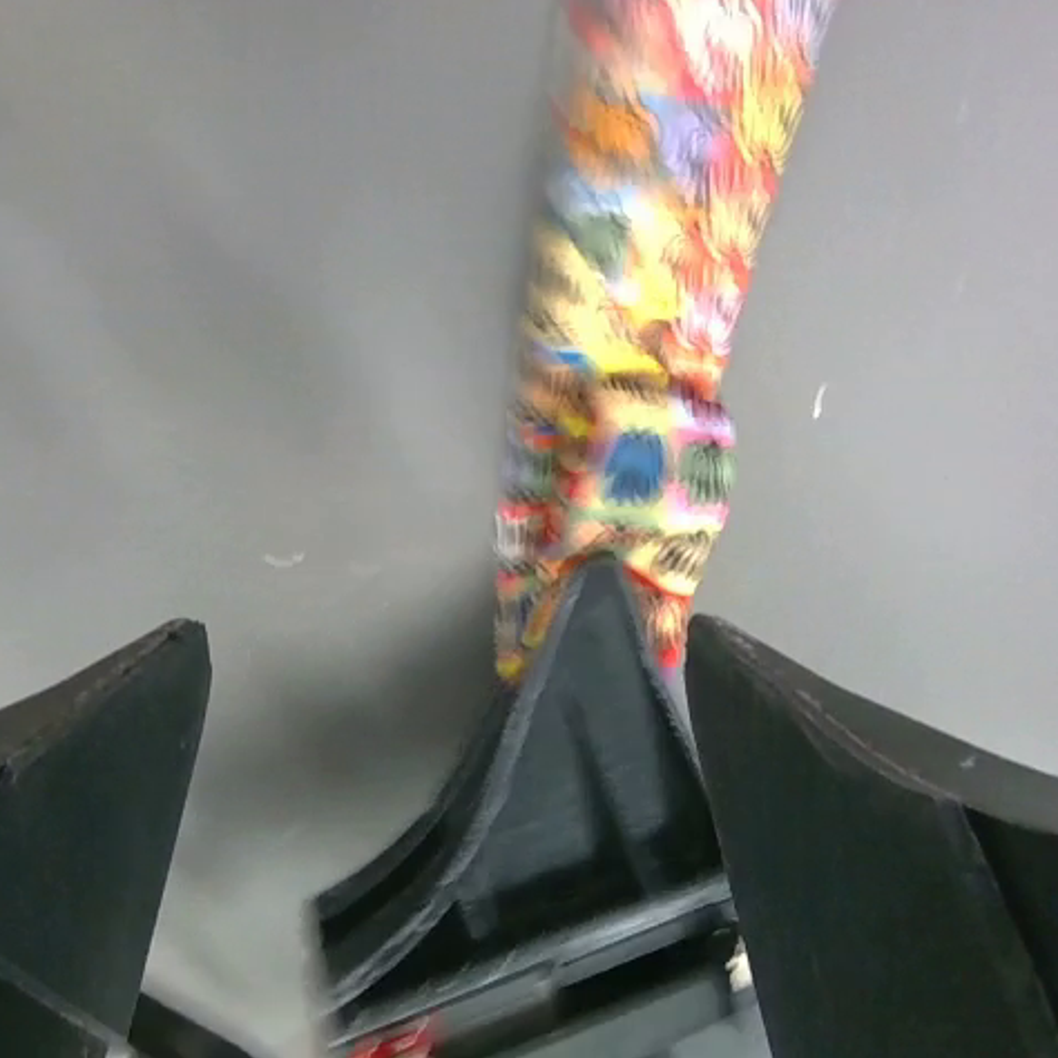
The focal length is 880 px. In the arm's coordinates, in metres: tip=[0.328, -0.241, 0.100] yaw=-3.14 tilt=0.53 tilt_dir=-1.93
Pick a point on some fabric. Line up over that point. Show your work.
Fabric: at (681, 83)
Where the gripper would land: (377, 477)
Offset right in the image: about 0.070 m
Offset up in the image: about 0.093 m
Image right, in the arm's axes = (cos(yaw), sin(yaw)) = (cos(-3.14), sin(-3.14)) = (-1.000, -0.002)
Image up, in the arm's axes = (-sin(yaw), cos(yaw)) = (0.002, -1.000)
Move = offset right * image right + offset up * image up = 0.070 * (-1.000, -0.002) + 0.093 * (0.002, -1.000) = (-0.070, -0.093) m
Goal = tip + move = (0.328, -0.241) + (-0.070, -0.093) = (0.258, -0.334) m
Length of the move = sqrt((-0.070)^2 + (-0.093)^2) = 0.116 m
Lined up before the move (within 0.02 m)? 0.116 >= 0.02, so no
